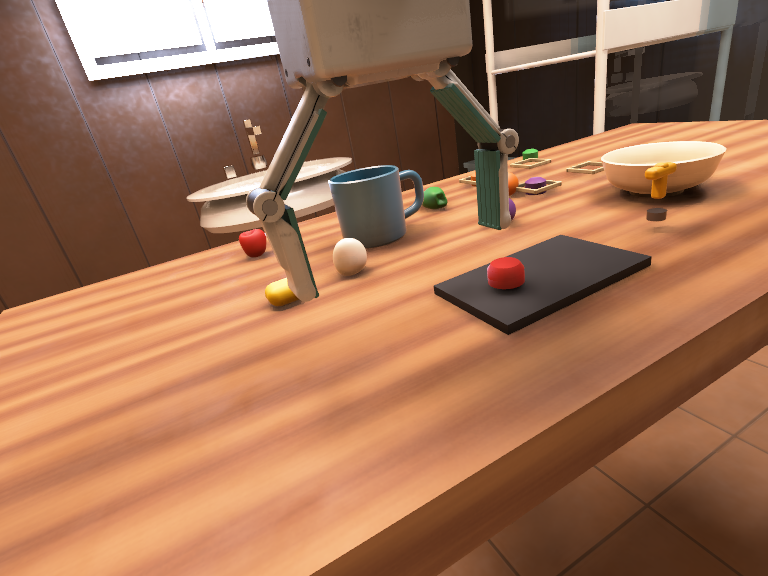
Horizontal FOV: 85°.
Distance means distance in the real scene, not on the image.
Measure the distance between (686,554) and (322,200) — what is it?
4.691 ft

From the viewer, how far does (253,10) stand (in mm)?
1952

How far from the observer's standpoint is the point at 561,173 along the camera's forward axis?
0.660 metres

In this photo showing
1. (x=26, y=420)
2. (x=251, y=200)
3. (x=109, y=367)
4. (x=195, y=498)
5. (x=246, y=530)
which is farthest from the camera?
(x=109, y=367)

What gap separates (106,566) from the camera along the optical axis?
182 millimetres

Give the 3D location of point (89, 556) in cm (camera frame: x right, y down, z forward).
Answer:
(-13.2, 12.0, 18.8)

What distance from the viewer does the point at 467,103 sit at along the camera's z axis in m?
0.270

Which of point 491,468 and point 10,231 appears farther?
point 10,231

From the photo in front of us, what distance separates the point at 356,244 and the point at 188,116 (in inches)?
77.49

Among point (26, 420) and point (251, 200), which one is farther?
point (26, 420)

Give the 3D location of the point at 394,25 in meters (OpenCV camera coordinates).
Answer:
(0.005, -0.135, 0.216)

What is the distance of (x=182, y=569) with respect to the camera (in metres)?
0.175

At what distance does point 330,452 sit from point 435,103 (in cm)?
265.5

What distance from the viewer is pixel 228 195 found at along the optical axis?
4.787 feet

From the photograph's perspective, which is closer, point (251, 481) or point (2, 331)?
point (251, 481)

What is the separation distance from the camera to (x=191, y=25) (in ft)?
6.112

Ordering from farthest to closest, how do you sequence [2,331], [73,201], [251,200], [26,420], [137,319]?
[73,201] → [2,331] → [137,319] → [26,420] → [251,200]

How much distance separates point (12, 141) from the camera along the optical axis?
173.6cm

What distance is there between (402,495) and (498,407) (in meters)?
0.072

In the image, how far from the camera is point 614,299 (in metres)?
0.303

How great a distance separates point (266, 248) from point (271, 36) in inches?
75.79

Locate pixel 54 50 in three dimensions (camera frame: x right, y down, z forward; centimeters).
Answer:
(-134.2, -96.7, 171.1)

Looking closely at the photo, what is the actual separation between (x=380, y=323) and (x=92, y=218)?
2.125m
